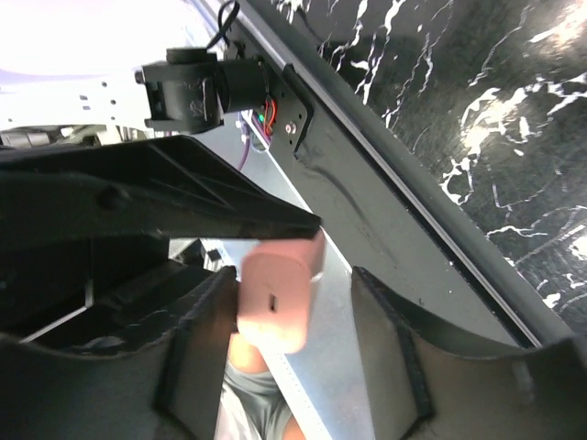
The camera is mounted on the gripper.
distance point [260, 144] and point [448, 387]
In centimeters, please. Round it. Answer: ~49 cm
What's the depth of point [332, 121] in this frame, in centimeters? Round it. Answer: Its depth is about 38 cm.
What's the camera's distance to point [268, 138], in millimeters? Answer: Roughly 497 mm.
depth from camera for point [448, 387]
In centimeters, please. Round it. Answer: Looks like 5 cm.
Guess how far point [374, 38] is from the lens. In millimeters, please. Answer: 311 mm, roughly.
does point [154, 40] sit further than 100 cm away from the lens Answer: No.
